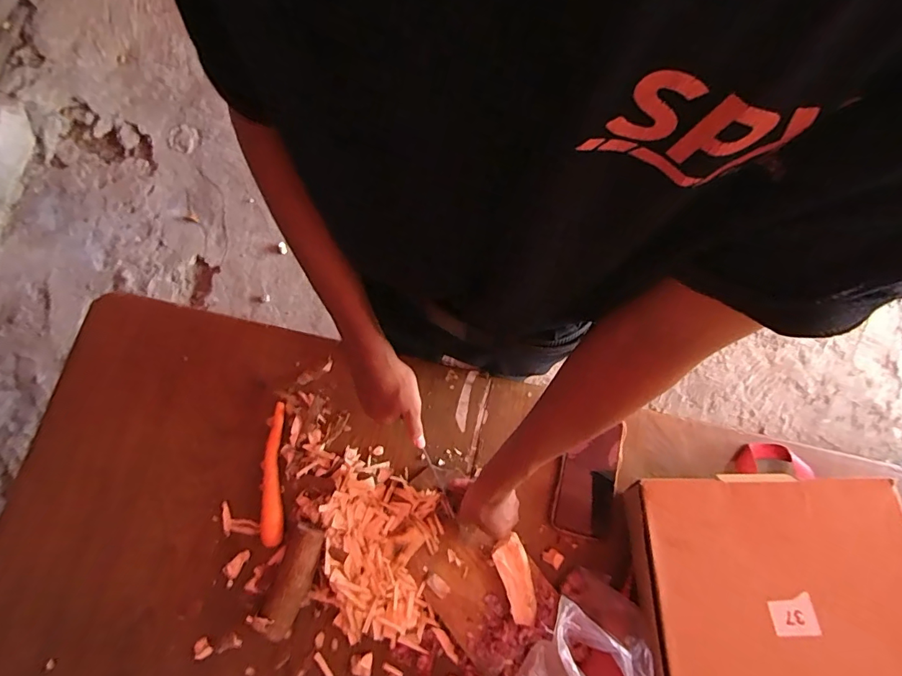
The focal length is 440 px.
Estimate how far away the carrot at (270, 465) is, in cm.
60.2
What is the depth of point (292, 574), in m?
0.55
